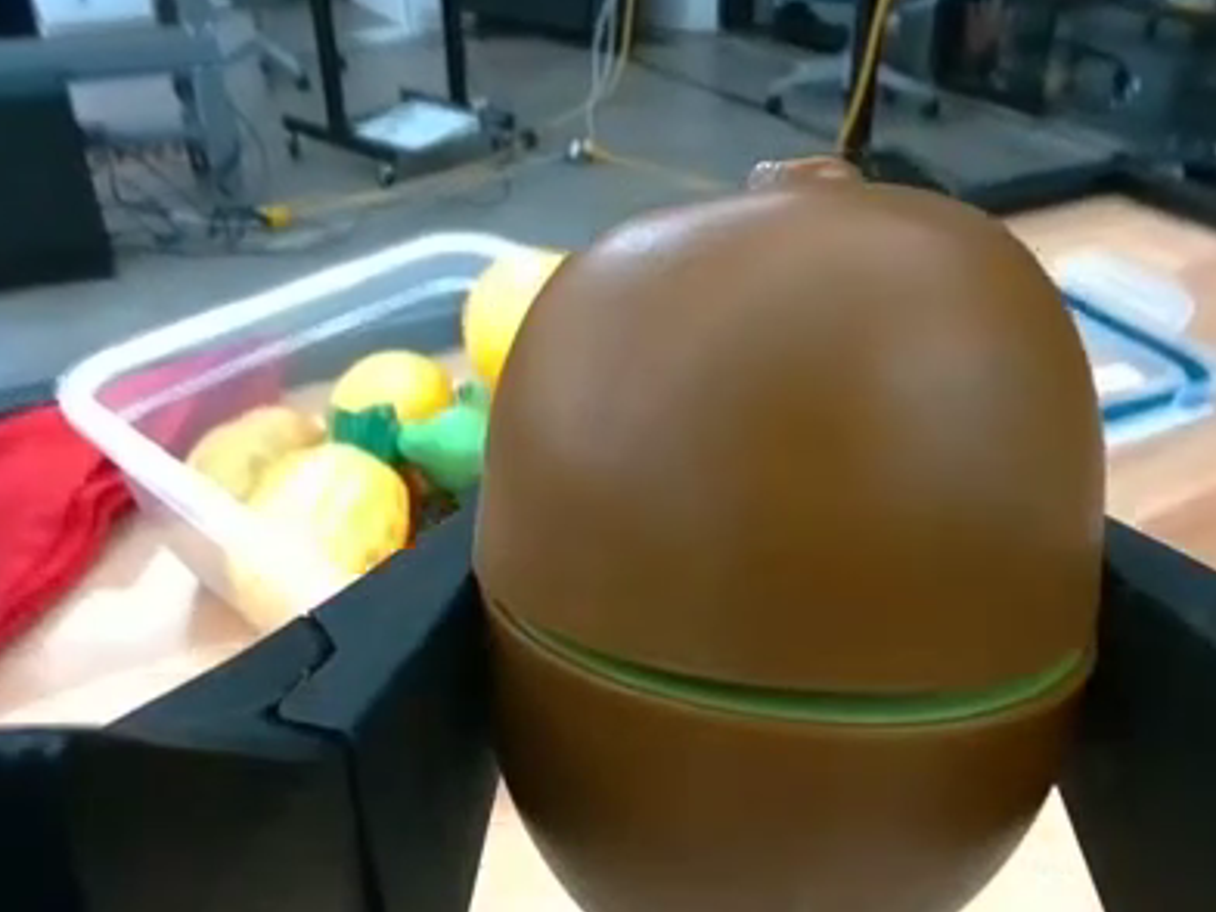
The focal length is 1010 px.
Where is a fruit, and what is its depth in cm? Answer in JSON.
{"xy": [504, 290], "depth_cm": 33.4}
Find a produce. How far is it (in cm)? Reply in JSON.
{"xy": [271, 429], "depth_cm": 31.8}
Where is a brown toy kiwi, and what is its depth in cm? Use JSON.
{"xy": [786, 544], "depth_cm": 6.2}
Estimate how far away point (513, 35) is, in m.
5.054
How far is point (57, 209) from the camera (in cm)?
262.5
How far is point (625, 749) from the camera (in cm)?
6.7
